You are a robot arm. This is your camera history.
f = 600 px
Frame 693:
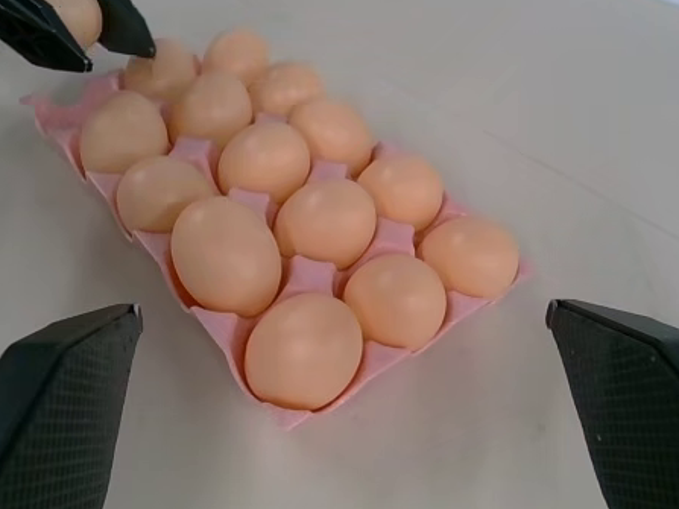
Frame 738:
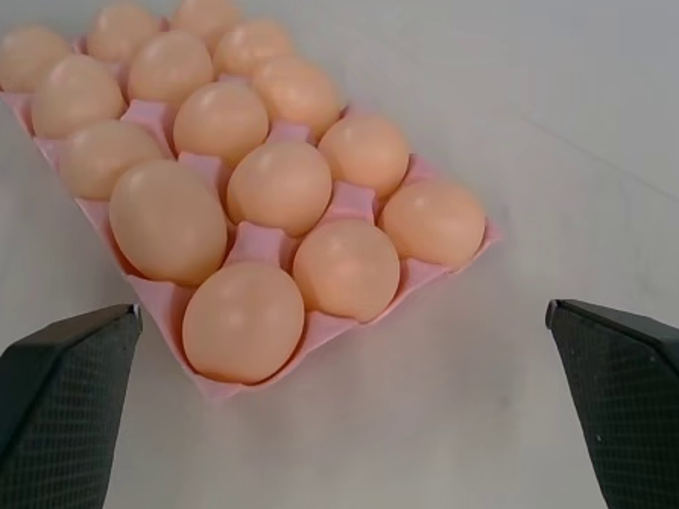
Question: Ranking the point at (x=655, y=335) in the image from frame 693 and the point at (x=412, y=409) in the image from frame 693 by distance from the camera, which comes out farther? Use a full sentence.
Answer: Given the point at (x=655, y=335) in the image from frame 693 and the point at (x=412, y=409) in the image from frame 693, the farther one from the lens is the point at (x=412, y=409) in the image from frame 693.

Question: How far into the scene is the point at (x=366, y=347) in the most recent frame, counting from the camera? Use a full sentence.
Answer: Along the camera's viewing axis, the point at (x=366, y=347) in the most recent frame is 244 millimeters out.

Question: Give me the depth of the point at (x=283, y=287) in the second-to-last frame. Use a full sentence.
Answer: From where the picture was taken, the point at (x=283, y=287) in the second-to-last frame is about 240 millimeters away.

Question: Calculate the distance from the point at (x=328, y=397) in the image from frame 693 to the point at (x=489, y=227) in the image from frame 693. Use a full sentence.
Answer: From the point at (x=328, y=397) in the image from frame 693 to the point at (x=489, y=227) in the image from frame 693 it is 107 millimeters.

